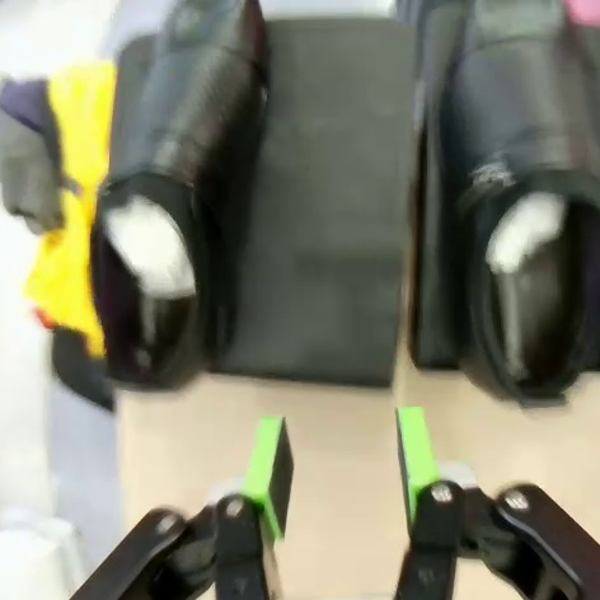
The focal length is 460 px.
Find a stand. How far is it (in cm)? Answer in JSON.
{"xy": [324, 229], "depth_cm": 29.1}
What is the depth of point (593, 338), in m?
0.213
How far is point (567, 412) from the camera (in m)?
0.354
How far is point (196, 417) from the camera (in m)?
0.387
